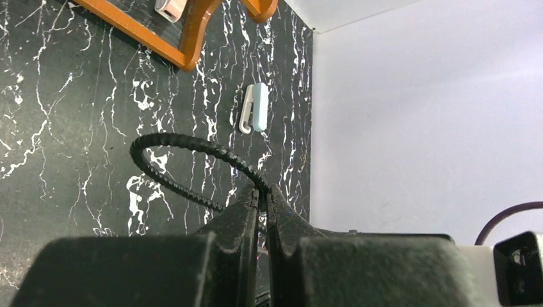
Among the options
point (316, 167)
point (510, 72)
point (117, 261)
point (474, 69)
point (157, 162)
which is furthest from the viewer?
point (316, 167)

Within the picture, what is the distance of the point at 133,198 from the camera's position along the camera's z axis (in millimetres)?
367

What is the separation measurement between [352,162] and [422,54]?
13.15 inches

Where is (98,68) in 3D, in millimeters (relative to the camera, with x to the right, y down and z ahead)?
(-206, -107, 336)

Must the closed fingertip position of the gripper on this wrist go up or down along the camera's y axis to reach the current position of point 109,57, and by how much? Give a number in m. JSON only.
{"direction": "up", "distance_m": 0.142}

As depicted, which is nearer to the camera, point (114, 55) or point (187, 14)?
point (114, 55)

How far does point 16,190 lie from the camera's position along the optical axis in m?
0.27

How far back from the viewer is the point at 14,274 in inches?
10.47

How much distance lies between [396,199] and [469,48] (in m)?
0.40

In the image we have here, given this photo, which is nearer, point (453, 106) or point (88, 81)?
point (88, 81)

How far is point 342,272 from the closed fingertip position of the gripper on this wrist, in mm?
119

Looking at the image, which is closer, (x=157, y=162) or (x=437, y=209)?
(x=157, y=162)

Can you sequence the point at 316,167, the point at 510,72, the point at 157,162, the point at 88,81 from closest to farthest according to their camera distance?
the point at 88,81 → the point at 157,162 → the point at 510,72 → the point at 316,167

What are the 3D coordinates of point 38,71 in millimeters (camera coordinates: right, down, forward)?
(-239, -88, 287)

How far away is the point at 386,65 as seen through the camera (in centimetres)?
75.9

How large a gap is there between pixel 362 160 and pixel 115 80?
24.63 inches

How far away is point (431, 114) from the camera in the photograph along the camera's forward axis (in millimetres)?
682

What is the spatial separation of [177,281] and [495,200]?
76.0 centimetres

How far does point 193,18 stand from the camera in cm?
43.3

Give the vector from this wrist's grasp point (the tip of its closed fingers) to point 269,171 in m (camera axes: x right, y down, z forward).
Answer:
(0.010, 0.016, 0.485)

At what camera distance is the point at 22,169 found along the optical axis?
0.27 m

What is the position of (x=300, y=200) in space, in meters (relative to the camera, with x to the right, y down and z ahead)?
(0.092, 0.120, 0.751)

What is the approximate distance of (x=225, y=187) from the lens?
511 mm

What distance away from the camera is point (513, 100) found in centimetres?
59.1

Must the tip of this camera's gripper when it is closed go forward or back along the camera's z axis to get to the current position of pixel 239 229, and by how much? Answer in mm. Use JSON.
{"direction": "back", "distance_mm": 66}

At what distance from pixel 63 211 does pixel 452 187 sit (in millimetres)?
739

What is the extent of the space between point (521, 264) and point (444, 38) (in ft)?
2.28
